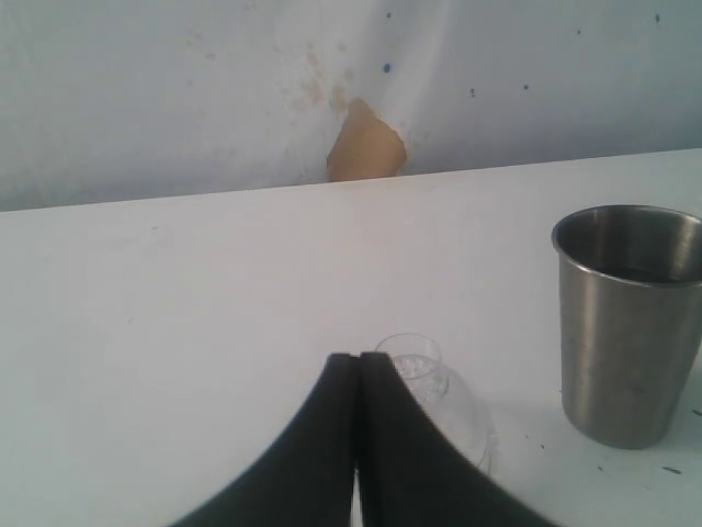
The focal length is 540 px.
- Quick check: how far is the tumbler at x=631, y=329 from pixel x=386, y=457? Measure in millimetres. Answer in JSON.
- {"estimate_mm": 243}
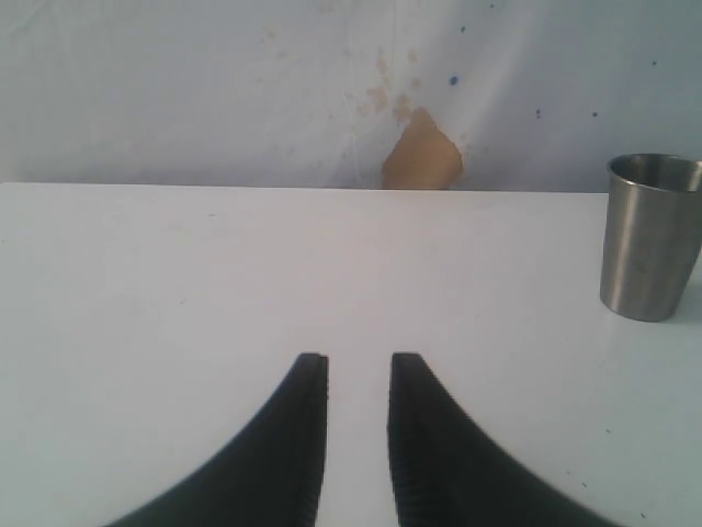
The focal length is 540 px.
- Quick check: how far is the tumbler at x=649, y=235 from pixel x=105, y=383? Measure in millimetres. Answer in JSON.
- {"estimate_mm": 419}
